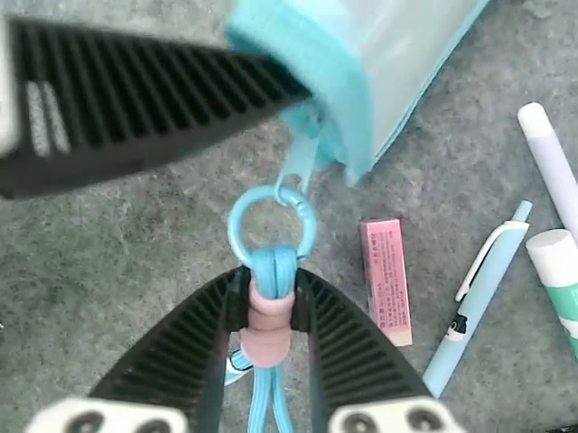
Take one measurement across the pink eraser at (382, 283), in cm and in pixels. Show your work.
Real span ~ 1.8 cm
Edges: (367, 285), (407, 281)
Apparent span = sqrt((407 - 367)**2 + (285 - 281)**2) = 40 px
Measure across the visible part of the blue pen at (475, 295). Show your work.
Real span ~ 1.5 cm
Edges: (460, 287), (488, 302)
Apparent span = sqrt((488 - 460)**2 + (302 - 287)**2) = 32 px
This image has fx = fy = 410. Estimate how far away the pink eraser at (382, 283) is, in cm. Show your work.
Depth = focal length * real span / apparent span = 410 * 1.8 / 40 = 18.4 cm
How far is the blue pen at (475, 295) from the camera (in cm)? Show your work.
Depth = focal length * real span / apparent span = 410 * 1.5 / 32 = 19.2 cm
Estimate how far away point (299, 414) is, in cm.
20.5
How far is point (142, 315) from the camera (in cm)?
19.7
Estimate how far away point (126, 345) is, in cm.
19.8
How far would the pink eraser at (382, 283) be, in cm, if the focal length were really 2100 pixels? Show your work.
Depth = focal length * real span / apparent span = 2100 * 1.8 / 40 = 94.5 cm
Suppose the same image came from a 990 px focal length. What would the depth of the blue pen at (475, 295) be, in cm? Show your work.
Depth = focal length * real span / apparent span = 990 * 1.5 / 32 = 46.4 cm
